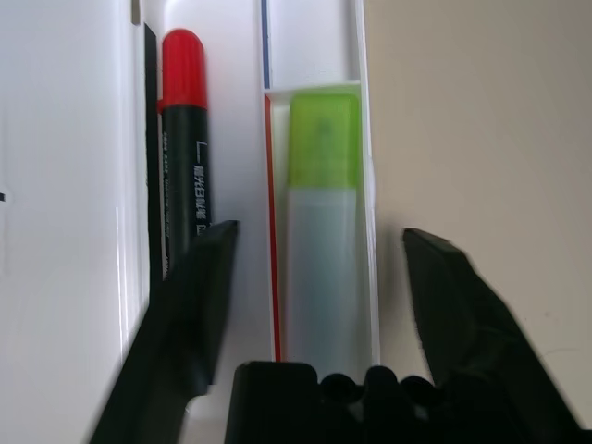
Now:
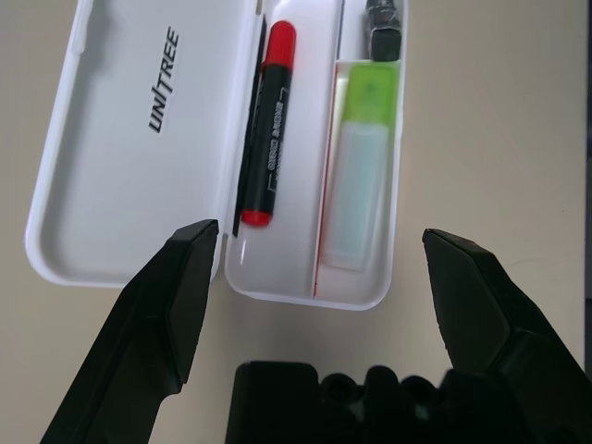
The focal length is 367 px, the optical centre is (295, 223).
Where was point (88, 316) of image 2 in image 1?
out of view
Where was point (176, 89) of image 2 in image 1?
[15, 195]
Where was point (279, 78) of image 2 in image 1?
[190, 125]
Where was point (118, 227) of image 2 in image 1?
out of view
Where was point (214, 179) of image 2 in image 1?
[117, 301]
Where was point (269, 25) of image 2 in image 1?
[158, 38]
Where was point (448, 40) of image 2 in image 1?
[425, 33]
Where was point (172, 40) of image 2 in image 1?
out of view
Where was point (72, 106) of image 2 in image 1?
out of view
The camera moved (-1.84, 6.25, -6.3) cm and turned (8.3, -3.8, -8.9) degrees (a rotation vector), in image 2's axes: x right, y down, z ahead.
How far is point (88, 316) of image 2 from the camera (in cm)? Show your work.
Match in image 1: out of view, so can't triangulate
Depth by eye ≈ 21.2 cm
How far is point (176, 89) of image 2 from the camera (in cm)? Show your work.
Match in image 1: (15, 195)
Lens distortion: small
Corrected for the turn = (15, 195) rotated by (-8.3, 3.8, 8.9) degrees = (57, 209)
Shift in y = 209 - 89 = 120 px
Pixels from centre = 209 - 223 = -14 px
Depth = (focal length · move down - pixels from centre · move ahead) / shift = (367 · 6.25 - (-14) · (-6.3)) / 120 = (2293.75 - 88.2) / 120 = 2205.55 / 120 = 18.4 cm
